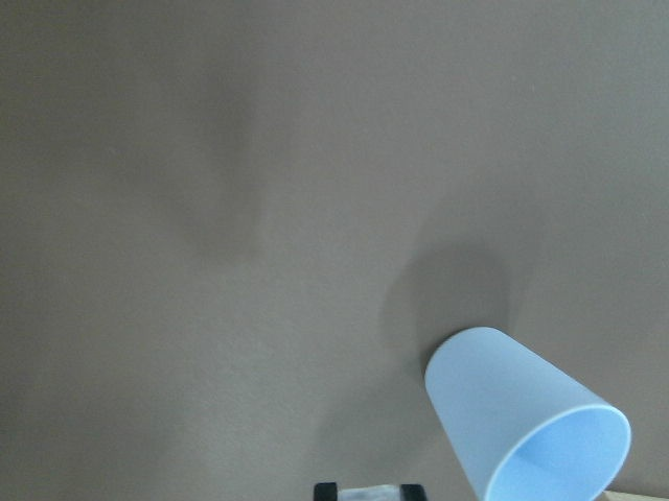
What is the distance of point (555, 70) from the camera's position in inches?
8.96

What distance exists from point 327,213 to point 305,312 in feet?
0.17

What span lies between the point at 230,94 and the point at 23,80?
0.07 m

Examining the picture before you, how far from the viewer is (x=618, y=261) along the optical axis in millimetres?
290

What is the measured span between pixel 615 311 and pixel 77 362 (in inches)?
12.07

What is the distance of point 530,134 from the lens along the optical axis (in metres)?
0.24

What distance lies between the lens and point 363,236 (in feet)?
0.77

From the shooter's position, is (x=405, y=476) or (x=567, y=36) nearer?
(x=567, y=36)

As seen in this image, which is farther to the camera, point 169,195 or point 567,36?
point 567,36

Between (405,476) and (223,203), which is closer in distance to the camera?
(223,203)

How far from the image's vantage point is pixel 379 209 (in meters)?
0.23

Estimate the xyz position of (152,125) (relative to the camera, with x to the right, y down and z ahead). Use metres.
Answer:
(-0.070, -0.049, 0.187)

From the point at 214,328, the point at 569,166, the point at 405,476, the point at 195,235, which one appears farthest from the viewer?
the point at 405,476

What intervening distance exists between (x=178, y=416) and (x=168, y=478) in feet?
0.14

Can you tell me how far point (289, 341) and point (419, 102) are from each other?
130 millimetres

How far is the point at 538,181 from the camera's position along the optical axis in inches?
9.84

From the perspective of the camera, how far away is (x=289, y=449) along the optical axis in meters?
0.27

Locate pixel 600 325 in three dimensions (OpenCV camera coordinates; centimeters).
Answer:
(16.9, 4.6, 30.9)

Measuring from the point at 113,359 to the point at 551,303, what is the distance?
0.24 metres

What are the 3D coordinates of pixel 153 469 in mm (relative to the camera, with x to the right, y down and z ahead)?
(-95, 113, 253)

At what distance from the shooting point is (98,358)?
8.63 inches

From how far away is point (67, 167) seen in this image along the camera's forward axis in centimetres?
18.5

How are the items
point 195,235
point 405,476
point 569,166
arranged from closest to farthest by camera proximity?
1. point 195,235
2. point 569,166
3. point 405,476
